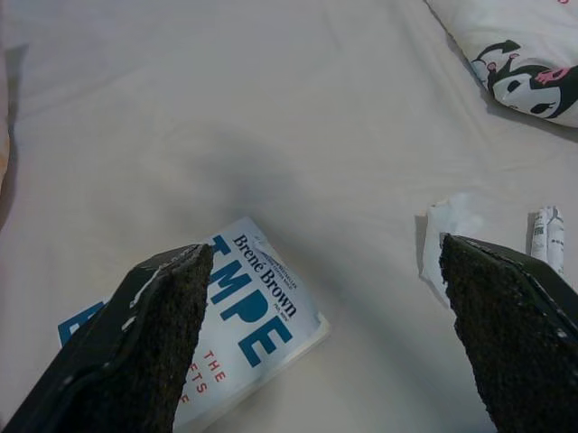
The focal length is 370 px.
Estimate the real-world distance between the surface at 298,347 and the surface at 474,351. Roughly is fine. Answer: 23 cm.
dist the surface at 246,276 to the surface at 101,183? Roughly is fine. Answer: 20 cm.
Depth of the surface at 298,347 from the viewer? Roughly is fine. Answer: 30 cm.
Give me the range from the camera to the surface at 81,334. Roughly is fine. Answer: 6 cm.
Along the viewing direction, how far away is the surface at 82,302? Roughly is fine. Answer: 33 cm.
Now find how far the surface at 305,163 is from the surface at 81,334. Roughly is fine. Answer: 38 cm.
